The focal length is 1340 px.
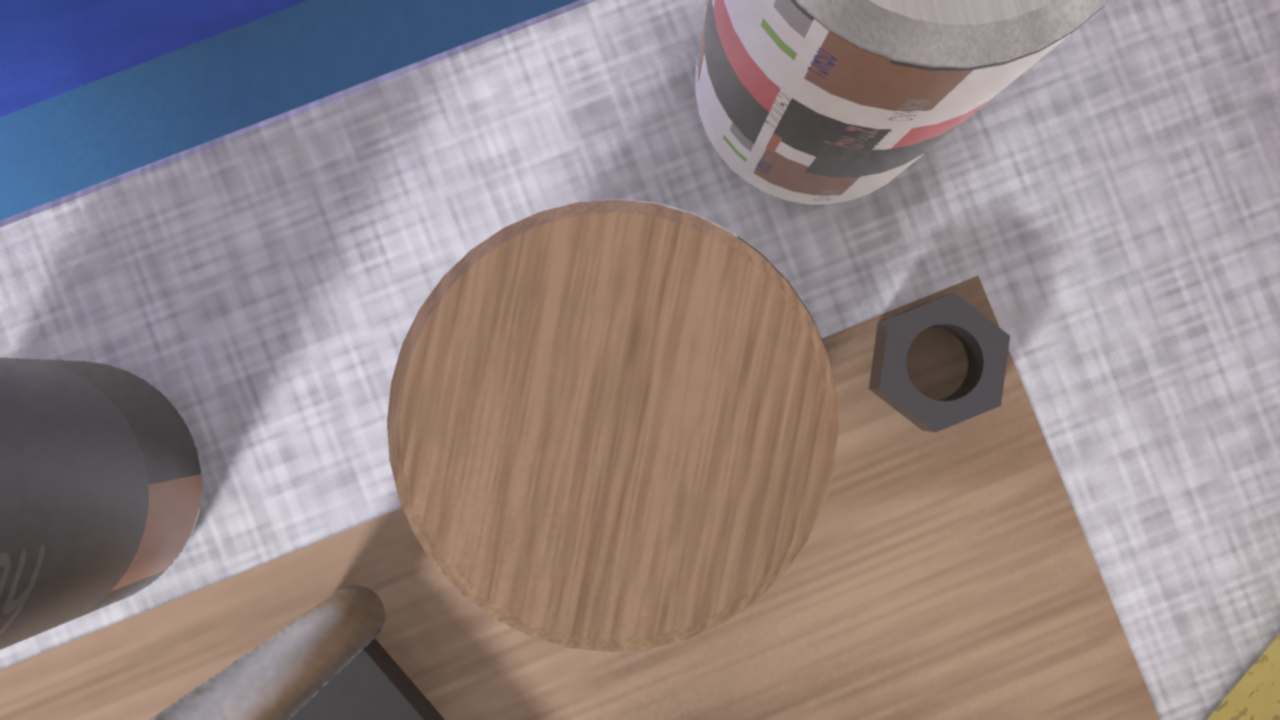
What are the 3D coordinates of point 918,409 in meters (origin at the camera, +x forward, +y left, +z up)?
(0.280, -0.058, -0.010)

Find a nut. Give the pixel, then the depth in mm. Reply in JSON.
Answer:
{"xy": [978, 350], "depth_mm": 282}

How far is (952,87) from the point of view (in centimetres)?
17.6

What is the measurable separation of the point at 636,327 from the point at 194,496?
0.147 m

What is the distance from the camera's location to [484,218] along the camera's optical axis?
294mm

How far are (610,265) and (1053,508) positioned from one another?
157 millimetres

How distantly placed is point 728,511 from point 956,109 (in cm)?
6.9

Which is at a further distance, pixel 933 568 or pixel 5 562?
pixel 933 568

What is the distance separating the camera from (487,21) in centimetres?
104.8

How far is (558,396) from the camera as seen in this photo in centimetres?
17.6

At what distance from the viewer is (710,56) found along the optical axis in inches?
9.51

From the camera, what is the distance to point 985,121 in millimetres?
295

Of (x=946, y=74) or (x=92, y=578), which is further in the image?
(x=92, y=578)

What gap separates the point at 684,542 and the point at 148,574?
5.81 inches

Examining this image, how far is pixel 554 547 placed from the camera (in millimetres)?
175

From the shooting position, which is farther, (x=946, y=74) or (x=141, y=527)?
(x=141, y=527)

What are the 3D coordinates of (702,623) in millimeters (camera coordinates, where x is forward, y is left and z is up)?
(176, -8, -35)

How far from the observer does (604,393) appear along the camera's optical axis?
176 millimetres
